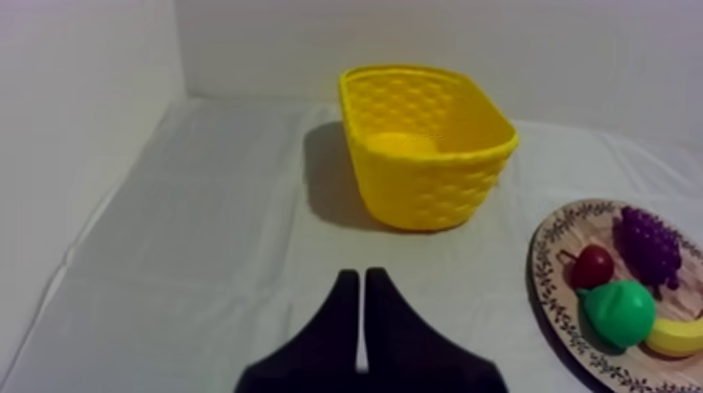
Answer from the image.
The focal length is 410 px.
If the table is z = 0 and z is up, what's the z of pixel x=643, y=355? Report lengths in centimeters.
0.0
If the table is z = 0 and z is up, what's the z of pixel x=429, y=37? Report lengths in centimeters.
12.8
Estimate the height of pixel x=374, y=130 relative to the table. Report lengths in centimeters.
1.6
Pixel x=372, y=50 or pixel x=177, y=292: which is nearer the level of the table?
pixel x=177, y=292
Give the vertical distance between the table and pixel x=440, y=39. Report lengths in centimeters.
12.6
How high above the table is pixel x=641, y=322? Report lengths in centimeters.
5.4
